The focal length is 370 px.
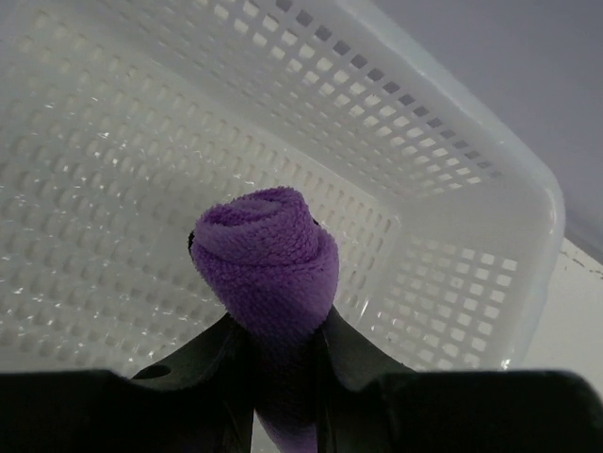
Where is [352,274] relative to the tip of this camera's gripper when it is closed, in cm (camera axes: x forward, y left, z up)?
(12.4, -4.2, -0.9)

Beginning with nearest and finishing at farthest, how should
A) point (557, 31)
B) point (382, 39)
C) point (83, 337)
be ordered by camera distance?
point (382, 39) < point (83, 337) < point (557, 31)

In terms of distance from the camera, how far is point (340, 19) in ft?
0.518

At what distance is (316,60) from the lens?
0.184 m

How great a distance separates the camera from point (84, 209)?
202 millimetres

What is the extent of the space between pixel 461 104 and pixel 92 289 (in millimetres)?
221

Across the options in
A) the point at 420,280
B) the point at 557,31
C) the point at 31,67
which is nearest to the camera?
the point at 31,67

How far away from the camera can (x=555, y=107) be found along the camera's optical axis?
304 mm

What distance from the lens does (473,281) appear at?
22.6cm

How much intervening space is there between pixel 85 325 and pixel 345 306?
0.168 meters

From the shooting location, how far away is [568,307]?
1.268 ft

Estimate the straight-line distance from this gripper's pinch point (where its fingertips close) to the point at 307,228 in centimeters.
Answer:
5.3

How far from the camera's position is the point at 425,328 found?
23.5 centimetres

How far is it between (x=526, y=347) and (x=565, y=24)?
26.3 cm

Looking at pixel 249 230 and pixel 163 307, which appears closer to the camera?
pixel 249 230

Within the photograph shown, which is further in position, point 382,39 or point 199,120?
point 199,120

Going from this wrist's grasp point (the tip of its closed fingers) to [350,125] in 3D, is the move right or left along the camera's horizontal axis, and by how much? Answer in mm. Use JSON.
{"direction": "right", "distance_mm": 33}

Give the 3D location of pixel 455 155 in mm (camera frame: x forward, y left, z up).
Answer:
(210, -85, 43)

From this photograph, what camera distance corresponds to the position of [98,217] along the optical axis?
205 millimetres

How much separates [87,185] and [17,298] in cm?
7.0

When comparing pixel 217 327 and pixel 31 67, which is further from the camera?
pixel 31 67

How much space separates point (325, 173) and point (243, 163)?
5.8cm

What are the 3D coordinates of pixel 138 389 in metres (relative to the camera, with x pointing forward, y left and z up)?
(0.041, 0.019, -0.018)

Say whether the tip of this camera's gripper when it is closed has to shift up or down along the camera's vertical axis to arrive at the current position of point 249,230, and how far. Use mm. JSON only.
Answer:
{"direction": "up", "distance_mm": 24}

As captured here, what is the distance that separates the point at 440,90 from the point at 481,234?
103 mm

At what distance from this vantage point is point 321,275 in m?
0.102

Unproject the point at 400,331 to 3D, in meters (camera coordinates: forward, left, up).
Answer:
(0.249, -0.063, -0.069)
